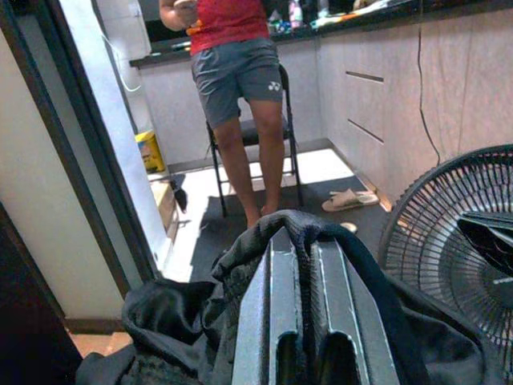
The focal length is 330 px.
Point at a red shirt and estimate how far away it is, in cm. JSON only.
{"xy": [228, 20], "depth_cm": 118.5}
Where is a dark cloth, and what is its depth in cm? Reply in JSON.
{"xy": [180, 325], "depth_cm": 29.8}
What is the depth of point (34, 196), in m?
0.86
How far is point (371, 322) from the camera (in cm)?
6.8
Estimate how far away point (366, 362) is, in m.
0.06
